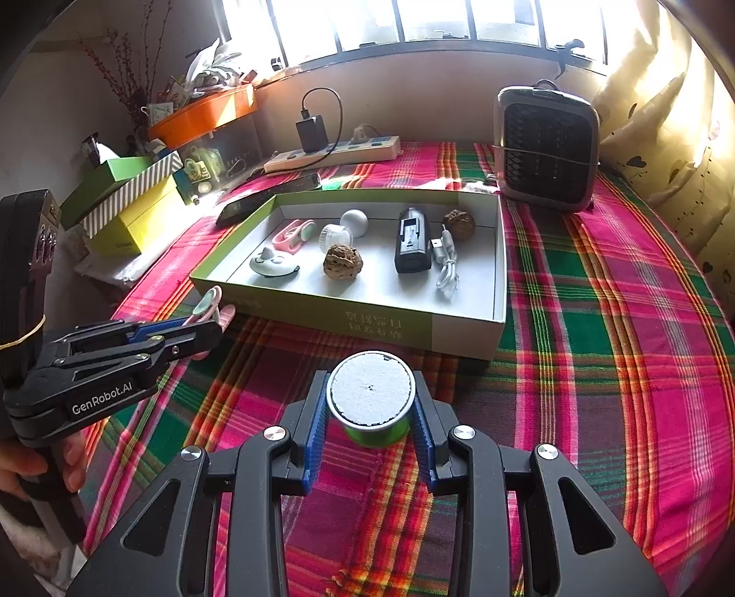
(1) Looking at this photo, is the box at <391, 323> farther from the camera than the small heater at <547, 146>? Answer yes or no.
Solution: No.
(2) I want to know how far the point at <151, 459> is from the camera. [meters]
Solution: About 0.138 m.
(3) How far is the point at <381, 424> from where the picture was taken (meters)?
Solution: About 0.094 m.
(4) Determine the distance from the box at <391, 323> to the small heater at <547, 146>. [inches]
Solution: About 9.4 in.
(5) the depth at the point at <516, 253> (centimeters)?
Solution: About 21.3 cm.
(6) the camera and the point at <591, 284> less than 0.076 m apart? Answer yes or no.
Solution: No.
